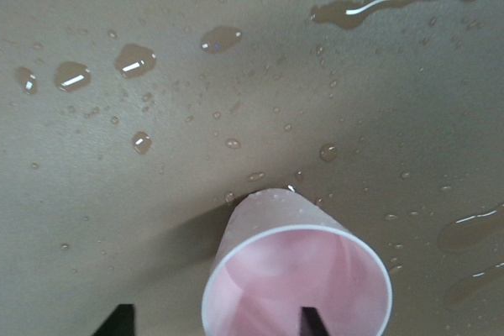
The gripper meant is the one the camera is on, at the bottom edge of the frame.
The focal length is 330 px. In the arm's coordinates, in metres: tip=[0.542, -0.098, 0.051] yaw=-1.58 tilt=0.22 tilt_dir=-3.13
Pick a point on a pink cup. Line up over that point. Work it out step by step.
Pink cup: at (286, 258)
Where the gripper would land: (221, 270)
Error right in the image ≈ 0.043 m
Error up in the image ≈ 0.011 m
Image right, in the arm's axes = (cos(yaw), sin(yaw)) = (cos(-1.58), sin(-1.58)) = (-0.009, -1.000)
Image up, in the arm's axes = (-sin(yaw), cos(yaw)) = (1.000, -0.009)
Move = error right * image right + error up * image up = 0.043 * (-0.009, -1.000) + 0.011 * (1.000, -0.009) = (0.011, -0.043) m
Target = tip + move = (0.542, -0.098) + (0.011, -0.043) = (0.553, -0.141) m
Distance to move = sqrt(0.011^2 + (-0.043)^2) = 0.044 m
Already lined up (within 0.02 m)? 0.044 >= 0.02, so no
